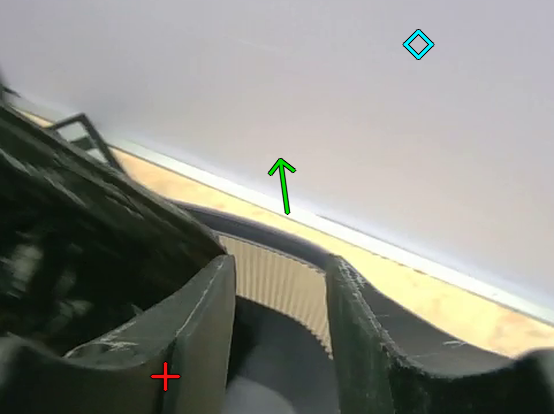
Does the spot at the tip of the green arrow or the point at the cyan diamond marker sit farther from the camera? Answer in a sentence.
The spot at the tip of the green arrow is farther.
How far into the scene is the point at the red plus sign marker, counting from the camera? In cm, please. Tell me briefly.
Depth: 6 cm.
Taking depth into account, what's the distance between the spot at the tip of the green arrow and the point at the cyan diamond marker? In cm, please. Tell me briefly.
Estimated: 26 cm.
